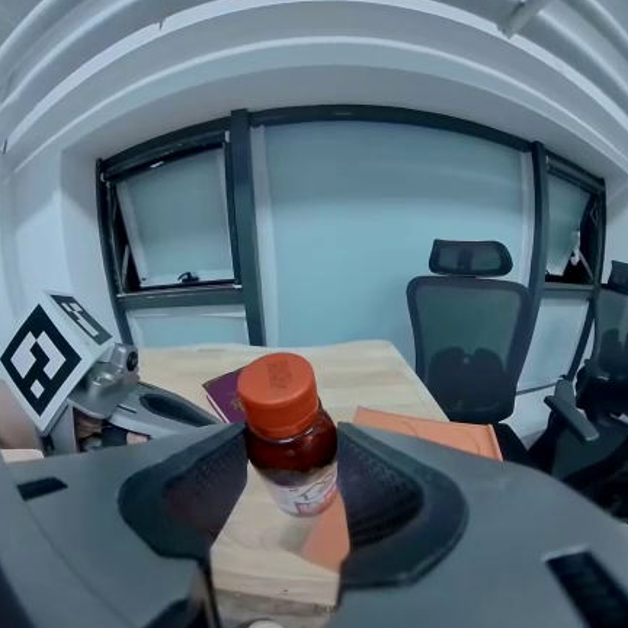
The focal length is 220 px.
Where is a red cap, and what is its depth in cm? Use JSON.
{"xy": [278, 391], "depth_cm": 8.9}
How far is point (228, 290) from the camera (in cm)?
109.9
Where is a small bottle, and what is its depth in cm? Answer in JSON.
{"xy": [291, 435], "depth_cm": 9.4}
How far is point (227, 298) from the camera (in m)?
1.115
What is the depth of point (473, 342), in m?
0.707
